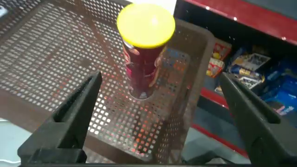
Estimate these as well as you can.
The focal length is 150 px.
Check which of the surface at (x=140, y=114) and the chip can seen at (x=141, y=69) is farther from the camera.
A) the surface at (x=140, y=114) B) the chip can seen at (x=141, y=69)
A) the surface at (x=140, y=114)
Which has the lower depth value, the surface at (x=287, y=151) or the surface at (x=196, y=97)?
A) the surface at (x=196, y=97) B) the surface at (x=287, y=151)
B) the surface at (x=287, y=151)
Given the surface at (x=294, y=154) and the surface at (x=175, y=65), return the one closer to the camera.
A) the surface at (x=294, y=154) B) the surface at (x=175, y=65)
A) the surface at (x=294, y=154)
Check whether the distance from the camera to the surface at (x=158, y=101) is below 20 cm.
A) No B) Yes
A) No
